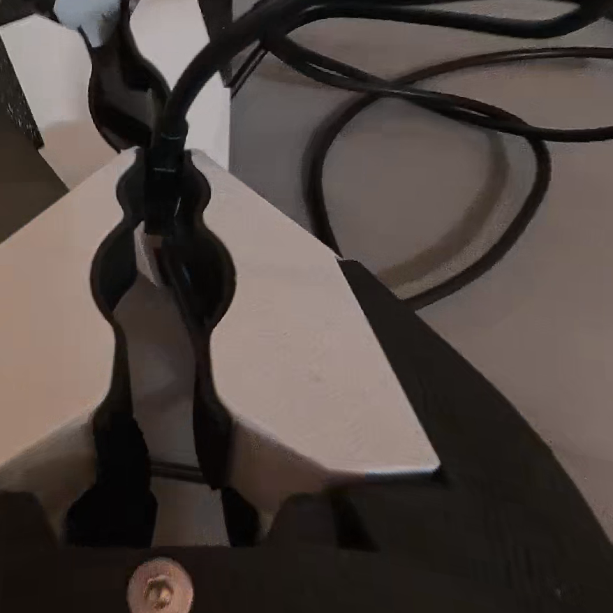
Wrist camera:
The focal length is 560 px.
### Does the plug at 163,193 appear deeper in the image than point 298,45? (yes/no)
No.

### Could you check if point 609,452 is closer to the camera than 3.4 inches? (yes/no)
No.

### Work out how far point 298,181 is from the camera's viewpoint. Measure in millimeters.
241 millimeters.

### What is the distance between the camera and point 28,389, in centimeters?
The camera is 7.0 centimeters from point 28,389.

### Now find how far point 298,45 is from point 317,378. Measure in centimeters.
roughly 24.8 centimeters

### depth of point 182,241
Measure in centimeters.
Around 14.4 centimeters.

